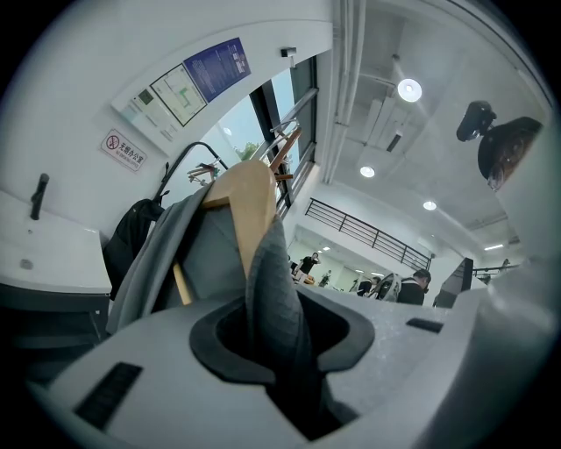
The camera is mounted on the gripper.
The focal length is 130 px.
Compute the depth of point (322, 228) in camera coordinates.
about 5.05 meters
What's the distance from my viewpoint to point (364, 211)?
about 4.87 meters
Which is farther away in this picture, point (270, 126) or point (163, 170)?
point (270, 126)
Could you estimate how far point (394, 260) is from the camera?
about 4.15 meters
